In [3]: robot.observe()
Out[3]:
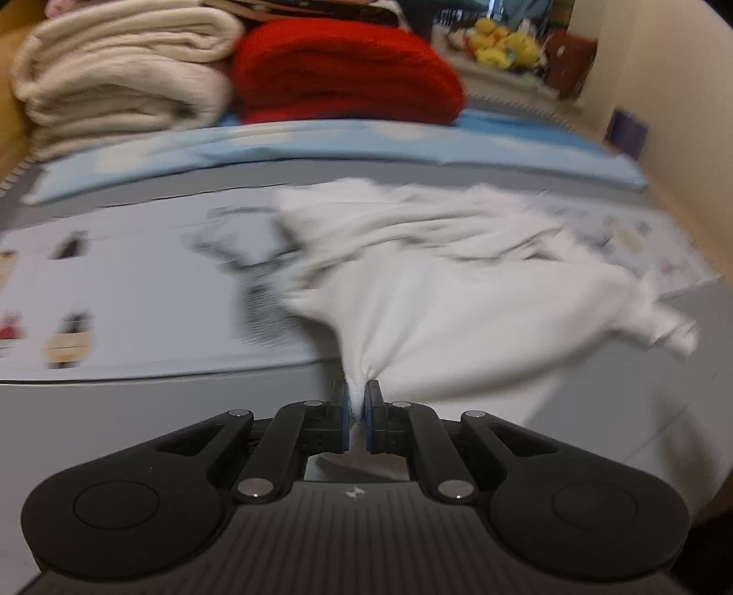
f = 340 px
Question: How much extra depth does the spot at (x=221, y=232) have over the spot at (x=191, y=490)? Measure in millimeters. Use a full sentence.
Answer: The offset in depth of the spot at (x=221, y=232) relative to the spot at (x=191, y=490) is 361 mm.

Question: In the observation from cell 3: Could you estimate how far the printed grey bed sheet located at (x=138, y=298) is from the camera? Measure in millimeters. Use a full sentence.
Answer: The estimated depth of the printed grey bed sheet located at (x=138, y=298) from the camera is 329 mm.

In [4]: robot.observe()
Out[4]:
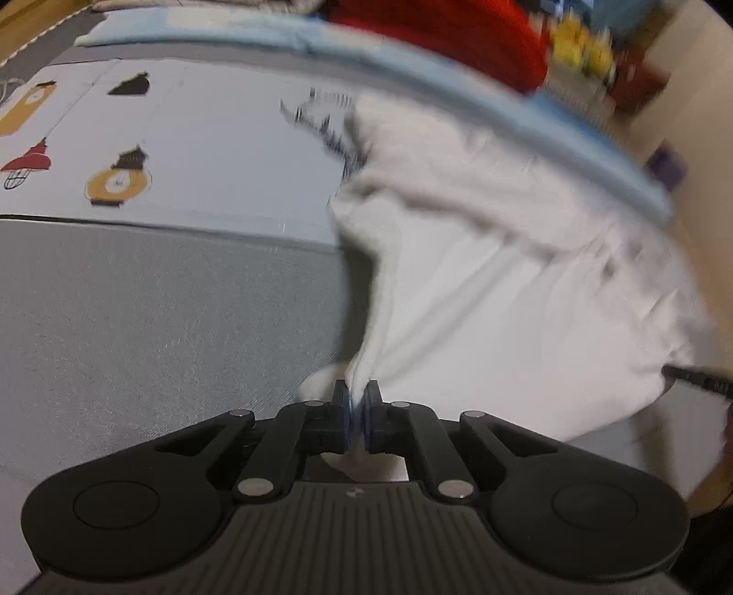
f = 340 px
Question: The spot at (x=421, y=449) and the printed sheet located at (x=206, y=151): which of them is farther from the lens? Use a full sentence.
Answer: Ranking the spot at (x=421, y=449) and the printed sheet located at (x=206, y=151) by depth, the farther comes out as the printed sheet located at (x=206, y=151).

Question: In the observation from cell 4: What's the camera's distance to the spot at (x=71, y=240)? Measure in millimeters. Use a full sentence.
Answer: The distance from the camera to the spot at (x=71, y=240) is 192 mm.

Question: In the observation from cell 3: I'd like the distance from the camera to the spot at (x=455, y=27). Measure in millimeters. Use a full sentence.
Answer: The distance from the camera to the spot at (x=455, y=27) is 1391 mm.

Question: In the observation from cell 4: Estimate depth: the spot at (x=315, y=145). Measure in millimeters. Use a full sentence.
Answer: The spot at (x=315, y=145) has a depth from the camera of 326 mm.

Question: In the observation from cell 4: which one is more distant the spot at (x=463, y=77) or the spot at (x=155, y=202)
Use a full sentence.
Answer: Of the pair the spot at (x=463, y=77) and the spot at (x=155, y=202), the one farther out is the spot at (x=463, y=77).

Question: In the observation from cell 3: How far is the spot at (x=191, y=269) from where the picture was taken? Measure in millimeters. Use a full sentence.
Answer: From where the picture was taken, the spot at (x=191, y=269) is about 367 mm away.

